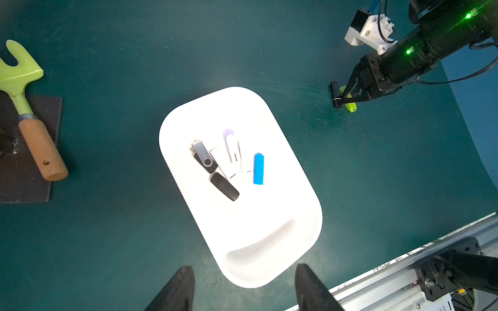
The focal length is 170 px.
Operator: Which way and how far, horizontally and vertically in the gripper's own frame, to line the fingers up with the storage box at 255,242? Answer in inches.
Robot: 0.6 right and 5.8 down
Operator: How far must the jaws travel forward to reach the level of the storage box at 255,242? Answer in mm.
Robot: 134
